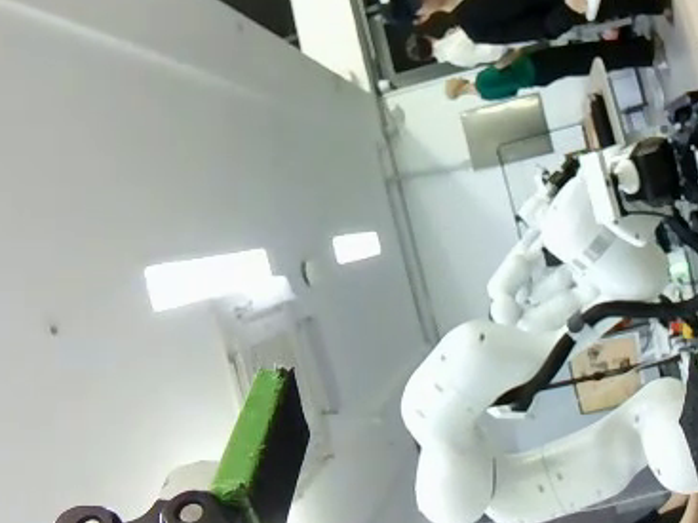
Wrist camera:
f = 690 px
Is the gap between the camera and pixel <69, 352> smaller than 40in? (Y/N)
N.
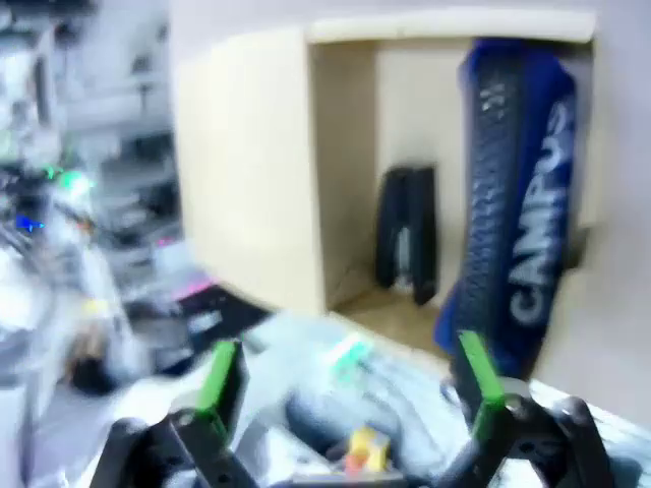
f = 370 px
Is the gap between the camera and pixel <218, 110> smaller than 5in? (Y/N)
N.
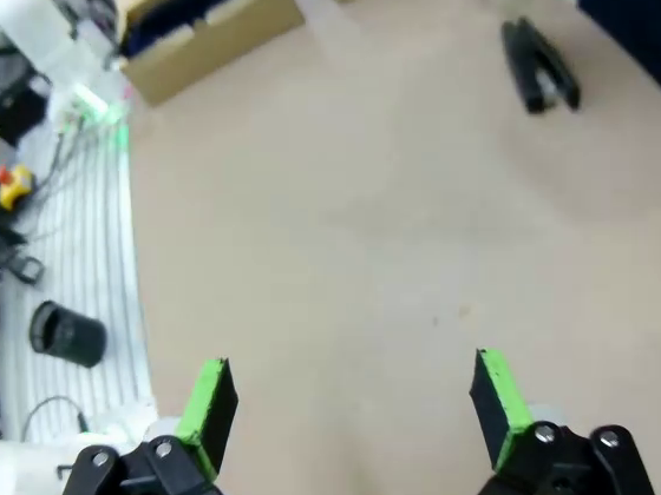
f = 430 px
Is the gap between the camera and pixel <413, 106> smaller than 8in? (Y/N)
N.
